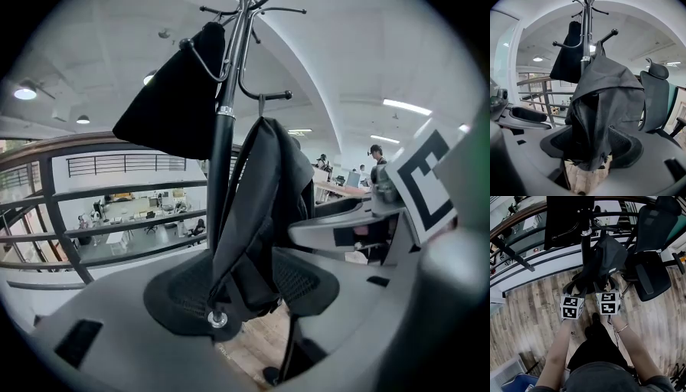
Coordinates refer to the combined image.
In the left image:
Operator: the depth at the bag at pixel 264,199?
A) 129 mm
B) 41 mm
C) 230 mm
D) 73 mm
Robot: A
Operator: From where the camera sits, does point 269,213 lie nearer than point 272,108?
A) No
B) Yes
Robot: B
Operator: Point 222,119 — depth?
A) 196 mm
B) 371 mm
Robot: A
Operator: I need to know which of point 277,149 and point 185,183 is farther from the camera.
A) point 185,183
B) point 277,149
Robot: A
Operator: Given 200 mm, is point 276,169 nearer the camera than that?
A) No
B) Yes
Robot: B
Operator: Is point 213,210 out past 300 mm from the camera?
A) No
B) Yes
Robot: A
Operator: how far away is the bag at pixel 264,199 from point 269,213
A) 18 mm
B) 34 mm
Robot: A
